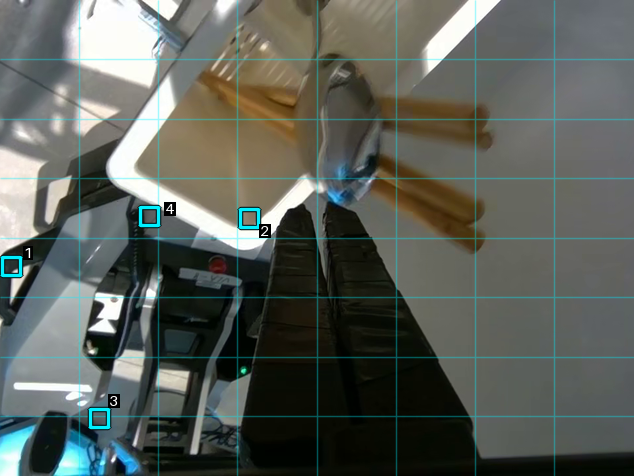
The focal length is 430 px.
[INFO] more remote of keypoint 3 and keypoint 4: Keypoint 3
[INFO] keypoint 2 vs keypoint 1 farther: Keypoint 1
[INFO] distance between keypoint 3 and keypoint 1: 81.8 cm
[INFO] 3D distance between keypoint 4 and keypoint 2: 42.9 cm
